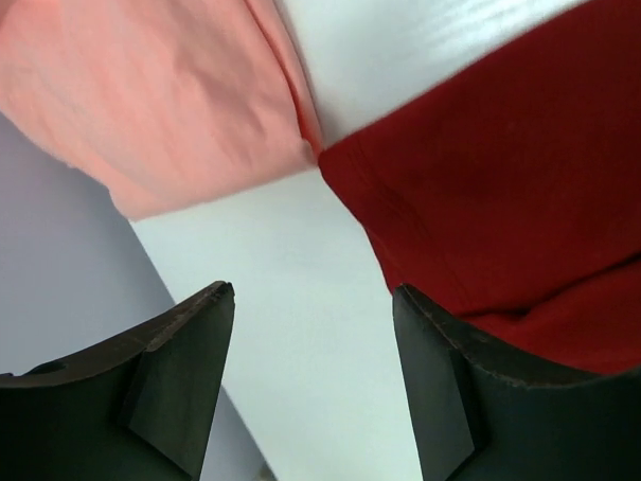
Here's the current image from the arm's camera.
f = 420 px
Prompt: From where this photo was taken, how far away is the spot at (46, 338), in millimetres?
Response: It's roughly 343 millimetres from the lens.

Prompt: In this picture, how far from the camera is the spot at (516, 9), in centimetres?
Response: The spot at (516, 9) sits about 13.1 centimetres away.

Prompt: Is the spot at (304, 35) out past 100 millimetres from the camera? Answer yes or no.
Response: Yes

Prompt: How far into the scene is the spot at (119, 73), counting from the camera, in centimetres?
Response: The depth is 20.1 centimetres.

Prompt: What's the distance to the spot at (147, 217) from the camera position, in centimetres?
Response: About 34.0 centimetres.

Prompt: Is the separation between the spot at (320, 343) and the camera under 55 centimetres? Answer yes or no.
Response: Yes

